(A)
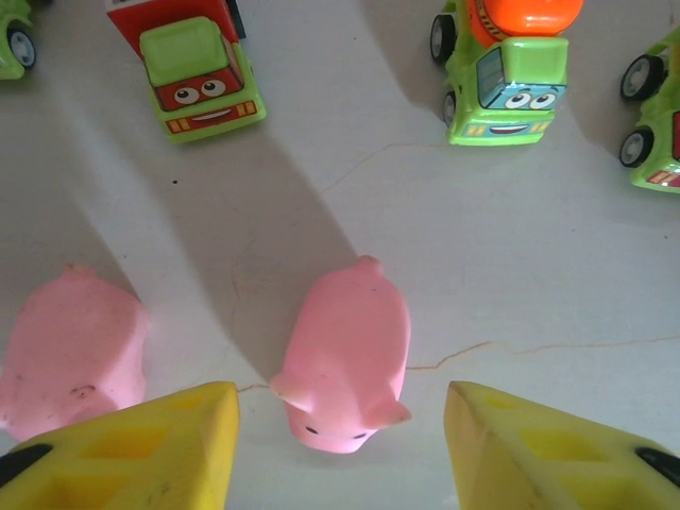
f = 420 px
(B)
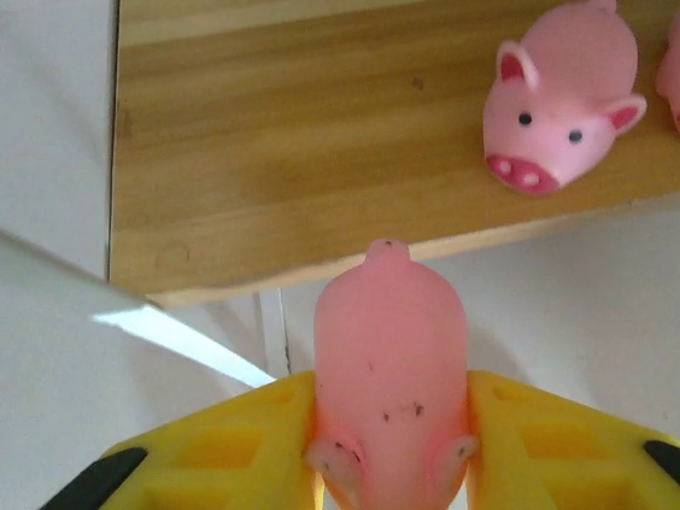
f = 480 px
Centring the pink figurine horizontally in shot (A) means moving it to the right.
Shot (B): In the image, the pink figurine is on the right.
